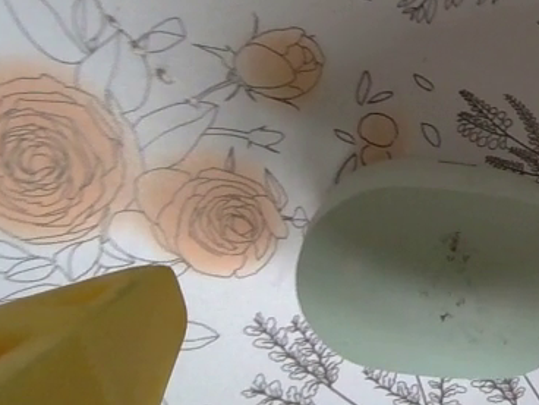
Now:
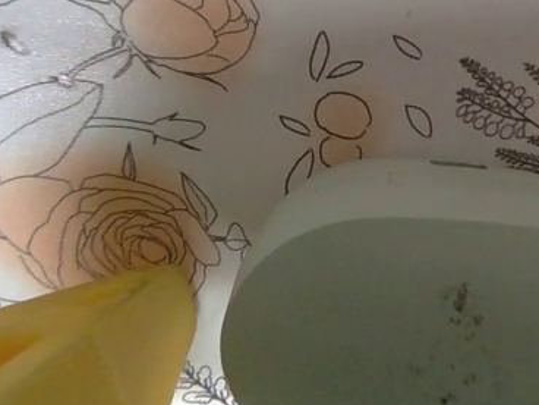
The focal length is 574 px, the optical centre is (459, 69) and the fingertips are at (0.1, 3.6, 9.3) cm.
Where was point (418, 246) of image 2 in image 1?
[428, 208]
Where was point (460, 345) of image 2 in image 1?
[454, 276]
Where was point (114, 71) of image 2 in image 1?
[226, 96]
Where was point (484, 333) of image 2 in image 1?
[470, 268]
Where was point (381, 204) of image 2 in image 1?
[404, 183]
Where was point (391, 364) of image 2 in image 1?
[407, 290]
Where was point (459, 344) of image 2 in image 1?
[453, 275]
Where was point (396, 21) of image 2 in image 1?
[415, 64]
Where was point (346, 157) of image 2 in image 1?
[379, 159]
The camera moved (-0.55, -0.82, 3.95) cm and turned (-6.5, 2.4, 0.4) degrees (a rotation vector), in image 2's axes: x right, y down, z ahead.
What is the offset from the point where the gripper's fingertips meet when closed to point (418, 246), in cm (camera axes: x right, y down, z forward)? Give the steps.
Same point in image 1: (428, 208)
Lens distortion: small
Without the rotation = (428, 208) rotated by (6.5, -2.4, -0.4) degrees = (405, 141)
Shift in y = 141 - 246 = -105 px
Pixels from centre = 141 - 69 = 72 px
Depth = (focal length * move down - pixels from centre * move ahead) / shift = (574 * (-0.82) - 72 * 3.95) / (-105) = (-470.68 - 284.4) / (-105) = -755.08 / (-105) = 7.2 cm
Right of the camera = (x - centre x) * depth / focal length = (418 - 459) * 7.2 / 574 = -0.5 cm
Down from the camera = (y - centre y) * depth / focal length = (246 - 69) * 7.2 / 574 = 2.2 cm
Offset = (right, down, depth) - fingertips = (-0.5, 2.2, 7.2) - (0.1, 3.6, 9.3) = (-0.6, -1.4, -2.1) cm
Between the fingers? no
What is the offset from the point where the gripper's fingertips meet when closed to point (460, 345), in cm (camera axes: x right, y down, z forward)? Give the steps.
Same point in image 1: (454, 276)
Lens distortion: small
Without the rotation = (454, 276) rotated by (6.5, -2.4, -0.4) degrees = (432, 205)
Shift in y = 205 - 345 = -140 px
Pixels from centre = 205 - 69 = 136 px
Depth = (focal length * move down - pixels from centre * move ahead) / shift = (574 * (-0.82) - 136 * 3.95) / (-140) = (-470.68 - 537.2) / (-140) = -1007.88 / (-140) = 7.2 cm
Right of the camera = (x - centre x) * depth / focal length = (460 - 459) * 7.2 / 574 = 0.0 cm
Down from the camera = (y - centre y) * depth / focal length = (345 - 69) * 7.2 / 574 = 3.5 cm
Offset = (right, down, depth) - fingertips = (0.0, 3.5, 7.2) - (0.1, 3.6, 9.3) = (-0.1, -0.1, -2.1) cm
Between the fingers? yes
